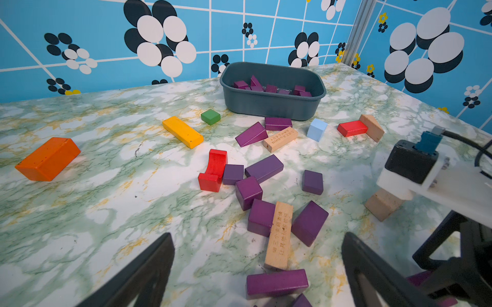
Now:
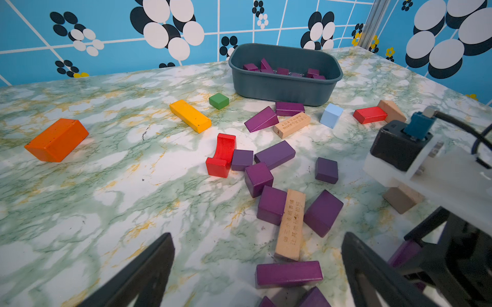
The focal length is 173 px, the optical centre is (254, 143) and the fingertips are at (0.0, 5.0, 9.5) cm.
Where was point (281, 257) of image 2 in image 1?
[270, 267]
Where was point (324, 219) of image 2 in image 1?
[310, 229]
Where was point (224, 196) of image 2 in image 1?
[216, 210]
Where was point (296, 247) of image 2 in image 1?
[284, 257]
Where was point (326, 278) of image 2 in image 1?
[313, 285]
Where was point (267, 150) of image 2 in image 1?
[257, 164]
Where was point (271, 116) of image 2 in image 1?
[261, 131]
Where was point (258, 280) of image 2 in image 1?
[249, 290]
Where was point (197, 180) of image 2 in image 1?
[189, 195]
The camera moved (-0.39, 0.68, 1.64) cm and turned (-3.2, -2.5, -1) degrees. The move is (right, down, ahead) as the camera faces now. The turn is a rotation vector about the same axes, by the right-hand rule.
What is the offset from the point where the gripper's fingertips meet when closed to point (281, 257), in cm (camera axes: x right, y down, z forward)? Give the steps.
Same point in image 1: (270, 267)
Lens distortion: small
Corrected for the turn = (270, 267) rotated by (3.2, 2.5, 1) degrees = (275, 254)
Disparity in x = 275 - 281 = -6 px, too small to triangulate
Estimated depth ≈ 18.3 cm
Right of the camera ≈ 2.8 cm
Down from the camera ≈ 11.3 cm
From the fingertips = (right, down, depth) - fingertips = (2.8, 11.3, 18.3) - (0.0, 5.0, 9.5) = (2.8, 6.3, 8.8) cm
Between the fingers? no
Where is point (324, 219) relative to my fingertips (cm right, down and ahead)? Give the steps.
Same point in image 1: (310, 229)
Lens distortion: small
Corrected for the turn = (310, 229) rotated by (3.2, 2.5, 1) degrees = (315, 219)
Disparity in x = 315 - 324 = -9 px, too small to triangulate
Estimated depth ≈ 20.0 cm
Right of the camera ≈ 8.1 cm
Down from the camera ≈ 8.2 cm
From the fingertips = (right, down, depth) - fingertips = (8.1, 8.2, 20.0) - (0.0, 5.0, 9.5) = (8.1, 3.2, 10.5) cm
Between the fingers? no
